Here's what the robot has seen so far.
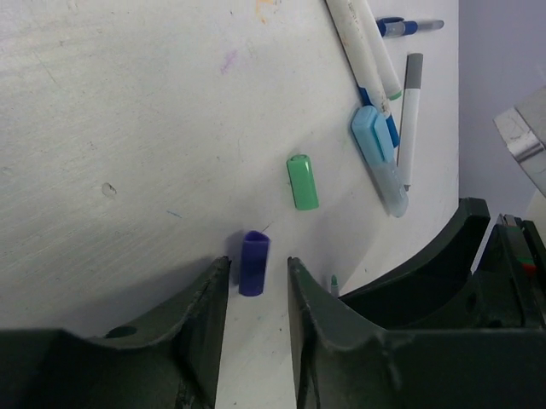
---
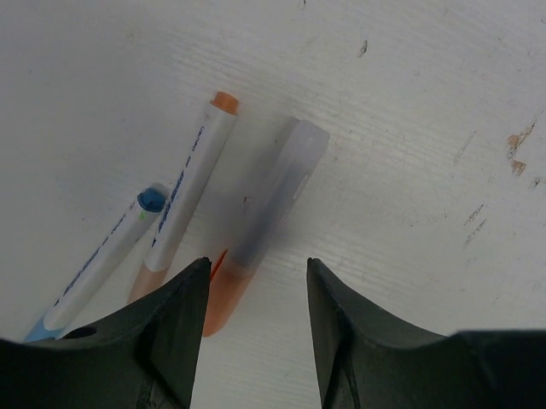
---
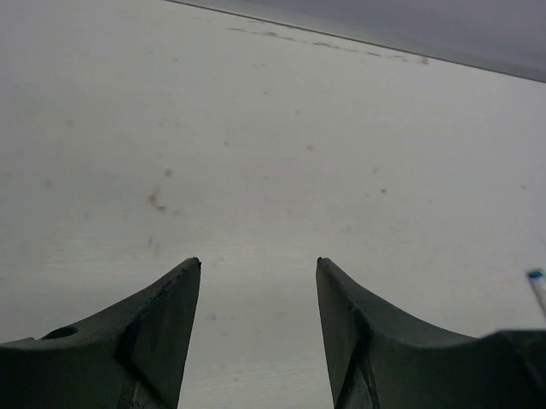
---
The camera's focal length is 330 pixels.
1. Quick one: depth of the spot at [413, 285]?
The spot at [413, 285] sits about 40.0 centimetres away.
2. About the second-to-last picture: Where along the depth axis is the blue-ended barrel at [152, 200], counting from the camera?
About 15.6 centimetres.
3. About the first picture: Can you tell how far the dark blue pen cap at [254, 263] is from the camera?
Somewhere near 15.5 centimetres.
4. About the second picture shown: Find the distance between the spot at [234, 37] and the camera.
Close to 14.5 centimetres.
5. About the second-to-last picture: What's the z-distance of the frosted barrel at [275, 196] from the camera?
About 16.5 centimetres from the camera.
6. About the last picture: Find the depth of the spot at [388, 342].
The spot at [388, 342] sits about 6.1 centimetres away.
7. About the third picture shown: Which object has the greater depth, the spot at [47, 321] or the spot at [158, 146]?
The spot at [158, 146] is the farther one.
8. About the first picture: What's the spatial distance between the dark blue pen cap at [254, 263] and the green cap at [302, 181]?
I'd say 5.5 centimetres.
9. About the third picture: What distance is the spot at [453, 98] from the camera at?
It's roughly 48.1 centimetres from the lens.
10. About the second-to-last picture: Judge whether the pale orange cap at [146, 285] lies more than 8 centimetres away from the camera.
Yes
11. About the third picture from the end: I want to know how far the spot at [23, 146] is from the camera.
9.2 centimetres.
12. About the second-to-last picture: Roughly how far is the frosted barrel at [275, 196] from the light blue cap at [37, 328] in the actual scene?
Approximately 14.5 centimetres.
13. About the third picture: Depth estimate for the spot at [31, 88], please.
Somewhere near 31.7 centimetres.
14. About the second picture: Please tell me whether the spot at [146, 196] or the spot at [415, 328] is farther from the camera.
It would be the spot at [146, 196].
